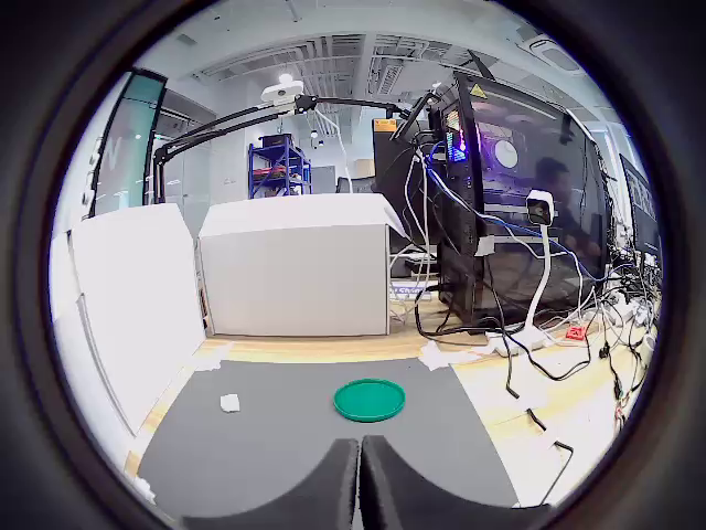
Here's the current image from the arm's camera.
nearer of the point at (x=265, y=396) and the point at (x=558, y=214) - The point at (x=265, y=396)
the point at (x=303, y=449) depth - 26.2 centimetres
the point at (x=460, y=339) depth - 50.3 centimetres
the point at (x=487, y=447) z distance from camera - 23.2 centimetres
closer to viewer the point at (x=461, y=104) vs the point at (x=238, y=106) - The point at (x=461, y=104)
